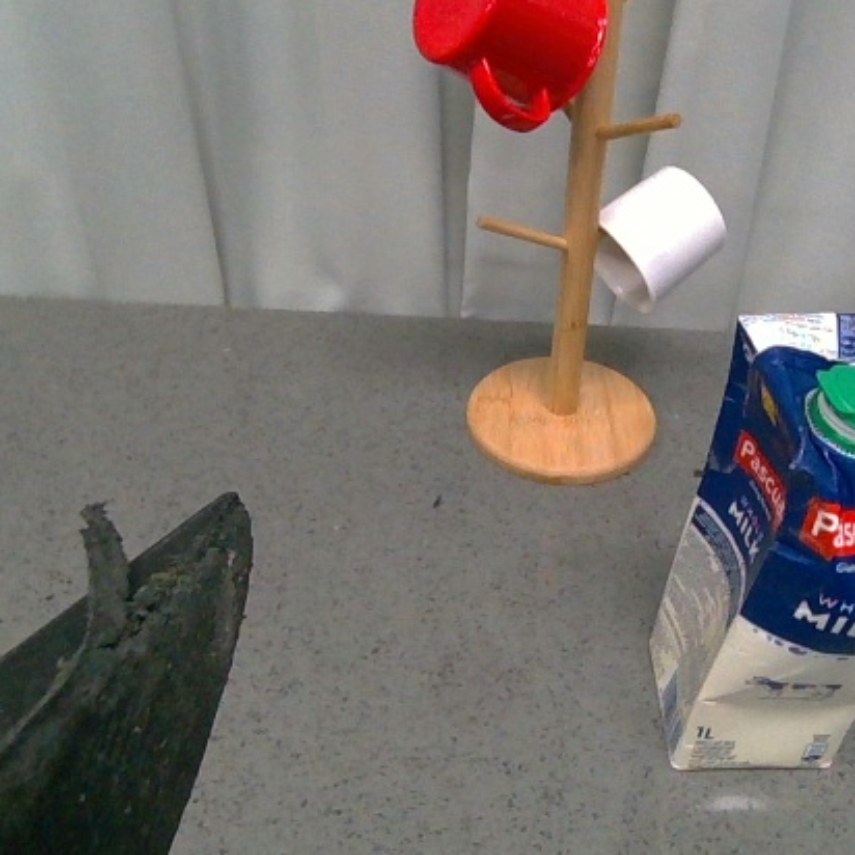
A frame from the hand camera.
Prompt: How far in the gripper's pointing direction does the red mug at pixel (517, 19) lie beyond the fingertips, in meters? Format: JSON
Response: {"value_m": 0.327}

